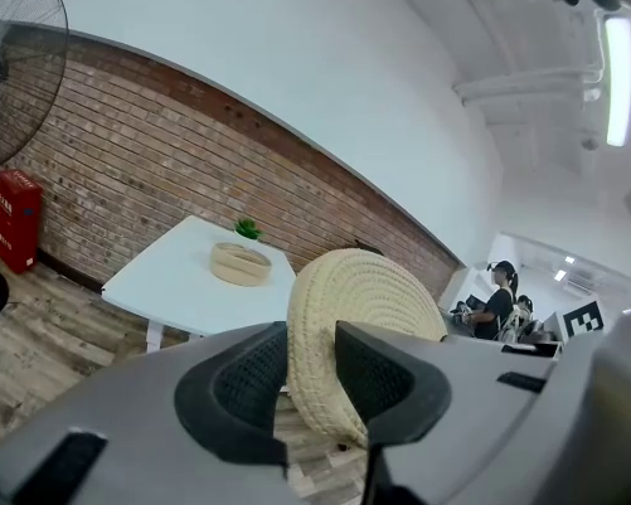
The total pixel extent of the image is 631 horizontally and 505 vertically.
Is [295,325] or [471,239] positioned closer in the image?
[295,325]

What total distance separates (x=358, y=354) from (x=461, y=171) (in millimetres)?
2237

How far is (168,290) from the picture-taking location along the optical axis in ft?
1.283

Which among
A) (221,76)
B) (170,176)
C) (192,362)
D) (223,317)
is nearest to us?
(192,362)

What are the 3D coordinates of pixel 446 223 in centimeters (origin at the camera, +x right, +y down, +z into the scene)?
(133.0, -26.4, 171.0)

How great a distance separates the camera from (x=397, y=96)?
3.348 feet

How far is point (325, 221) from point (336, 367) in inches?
48.43

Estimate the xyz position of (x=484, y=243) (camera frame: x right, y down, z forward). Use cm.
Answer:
(253.0, -6.3, 234.4)

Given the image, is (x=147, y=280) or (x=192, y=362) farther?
(x=147, y=280)

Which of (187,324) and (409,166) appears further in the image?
(409,166)

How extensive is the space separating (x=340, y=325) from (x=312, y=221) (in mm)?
1184

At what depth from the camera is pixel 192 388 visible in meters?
0.050

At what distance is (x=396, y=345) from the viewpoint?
0.083 metres

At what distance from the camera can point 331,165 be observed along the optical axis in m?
1.170

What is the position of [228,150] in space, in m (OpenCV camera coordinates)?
(-0.481, -0.556, 0.897)

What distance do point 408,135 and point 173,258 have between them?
158.4 cm

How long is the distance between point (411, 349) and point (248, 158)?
3.718 feet

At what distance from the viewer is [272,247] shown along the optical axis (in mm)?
1219

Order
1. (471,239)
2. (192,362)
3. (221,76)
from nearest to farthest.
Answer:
(192,362), (221,76), (471,239)

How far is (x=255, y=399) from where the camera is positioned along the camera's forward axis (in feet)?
0.264

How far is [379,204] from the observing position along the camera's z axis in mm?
1446

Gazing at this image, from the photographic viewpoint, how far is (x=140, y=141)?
0.680m

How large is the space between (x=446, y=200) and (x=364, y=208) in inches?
36.33
